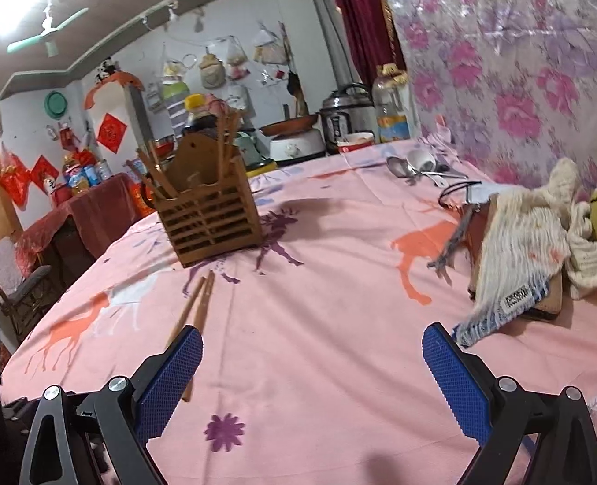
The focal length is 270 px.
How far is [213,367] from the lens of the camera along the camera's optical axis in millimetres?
213

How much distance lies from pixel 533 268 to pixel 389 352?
13.2 cm

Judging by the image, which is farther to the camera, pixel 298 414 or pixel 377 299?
pixel 377 299

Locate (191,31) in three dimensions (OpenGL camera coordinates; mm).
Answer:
(-1108, 2132, -1961)

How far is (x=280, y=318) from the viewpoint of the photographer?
0.249 meters

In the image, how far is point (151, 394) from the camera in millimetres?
66

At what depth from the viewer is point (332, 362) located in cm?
18.7

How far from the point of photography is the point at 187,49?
2.054 meters

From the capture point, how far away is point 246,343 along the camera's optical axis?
0.230m

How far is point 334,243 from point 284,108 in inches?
95.23

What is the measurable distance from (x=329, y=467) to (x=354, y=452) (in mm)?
18

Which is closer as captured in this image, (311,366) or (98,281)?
(311,366)

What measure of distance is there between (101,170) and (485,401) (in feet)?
8.135

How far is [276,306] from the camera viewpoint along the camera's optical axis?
0.871ft

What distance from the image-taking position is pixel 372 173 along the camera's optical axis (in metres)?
0.583

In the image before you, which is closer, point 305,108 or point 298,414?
point 298,414

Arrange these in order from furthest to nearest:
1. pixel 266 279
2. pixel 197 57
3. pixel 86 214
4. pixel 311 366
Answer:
pixel 197 57
pixel 86 214
pixel 266 279
pixel 311 366

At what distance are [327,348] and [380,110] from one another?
0.847 m

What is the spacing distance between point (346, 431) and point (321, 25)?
8.792 feet

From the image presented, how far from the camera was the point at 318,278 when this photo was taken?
0.289 meters

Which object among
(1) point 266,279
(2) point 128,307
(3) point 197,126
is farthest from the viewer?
(3) point 197,126

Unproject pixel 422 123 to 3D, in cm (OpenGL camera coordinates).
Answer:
(37.8, 37.3, -72.0)

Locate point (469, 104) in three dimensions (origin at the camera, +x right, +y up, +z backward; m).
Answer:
(0.366, 0.306, -0.448)
